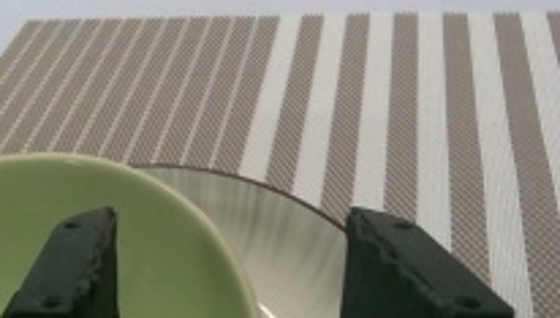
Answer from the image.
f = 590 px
Input: which of the point at 545,112 and the point at 161,9 does the camera see from farther away
Options: the point at 161,9 | the point at 545,112
Output: the point at 161,9
Input: What's the depth of the point at 224,12 in this frame?
Options: 33 cm | 20 cm
Output: 33 cm
Input: How much distance separates the camera from the point at 104,294?
Options: 12 cm | 5 cm | 8 cm
Output: 8 cm
Input: Need depth of the point at 63,53 from the camera.
Options: 32 cm | 58 cm | 108 cm | 198 cm
Output: 32 cm
Input: How far are the point at 104,294 and the point at 224,12 from each other?
Options: 11 cm | 18 cm | 27 cm
Output: 27 cm
